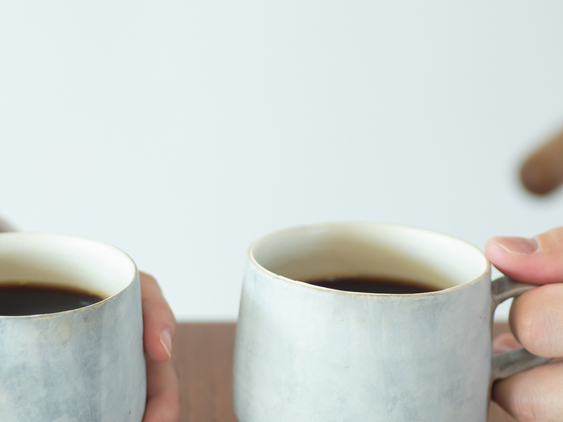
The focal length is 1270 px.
Prompt: What is the depth value of the ceramic mug at pixel (367, 344)?
A: 230 mm
B: 424 mm
Response: B

Prompt: How far does the mug handle at pixel (511, 355) lie from the point of view of this shot?
A: 488 mm
B: 289 mm
C: 171 mm
D: 823 mm
Response: A

Prompt: From the camera, how far is pixel (93, 390)?
A: 420 mm
B: 828 mm
Response: A

Prompt: Distance between the ceramic mug at pixel (367, 344) and the mug handle at pixel (511, 355) please
A: 90 mm
B: 156 mm
Response: A

Prompt: Tell me how far into the scene pixel (94, 286) sits, measured from the camera.
A: 136 mm
B: 474 mm
C: 206 mm
D: 312 mm
Response: B

